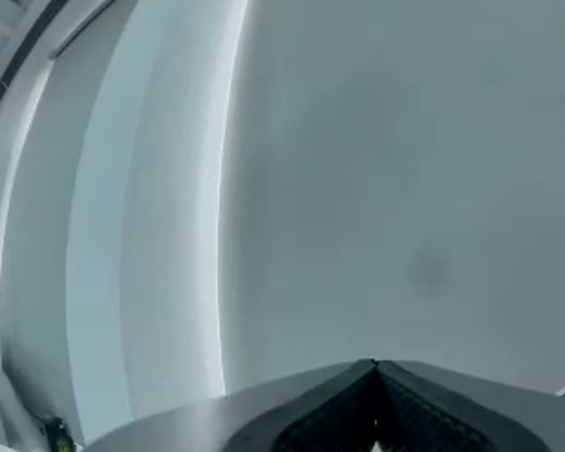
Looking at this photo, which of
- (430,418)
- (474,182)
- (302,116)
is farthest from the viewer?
(302,116)

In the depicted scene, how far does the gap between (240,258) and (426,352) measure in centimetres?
32.0

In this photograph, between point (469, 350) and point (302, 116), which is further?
point (302, 116)

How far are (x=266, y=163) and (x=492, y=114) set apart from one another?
1.195 ft

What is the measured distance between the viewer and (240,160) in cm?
50.7

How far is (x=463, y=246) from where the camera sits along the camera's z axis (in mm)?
293

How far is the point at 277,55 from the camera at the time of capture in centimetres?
51.6

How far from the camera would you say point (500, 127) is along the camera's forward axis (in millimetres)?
284

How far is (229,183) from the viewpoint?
1.674ft

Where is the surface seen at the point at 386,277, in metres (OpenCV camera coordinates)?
(0.135, 0.069, 0.341)

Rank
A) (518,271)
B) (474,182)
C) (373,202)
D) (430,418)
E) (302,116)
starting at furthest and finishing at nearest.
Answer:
(302,116)
(373,202)
(474,182)
(518,271)
(430,418)

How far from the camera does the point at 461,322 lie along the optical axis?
28.0 cm

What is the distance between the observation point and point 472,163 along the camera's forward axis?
0.299 metres

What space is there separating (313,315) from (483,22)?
55.2 centimetres

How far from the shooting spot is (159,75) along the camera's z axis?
453 millimetres

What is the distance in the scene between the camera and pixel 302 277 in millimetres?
406

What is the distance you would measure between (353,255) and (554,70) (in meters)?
0.423

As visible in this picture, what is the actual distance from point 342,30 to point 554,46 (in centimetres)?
37.4

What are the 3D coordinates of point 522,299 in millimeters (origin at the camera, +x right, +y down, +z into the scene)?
(282, 92, 242)

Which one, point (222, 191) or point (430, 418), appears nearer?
point (430, 418)

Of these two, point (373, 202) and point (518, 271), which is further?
point (373, 202)

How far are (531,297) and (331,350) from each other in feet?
0.910

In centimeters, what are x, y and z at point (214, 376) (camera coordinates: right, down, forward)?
(-12.5, 25.0, 45.1)
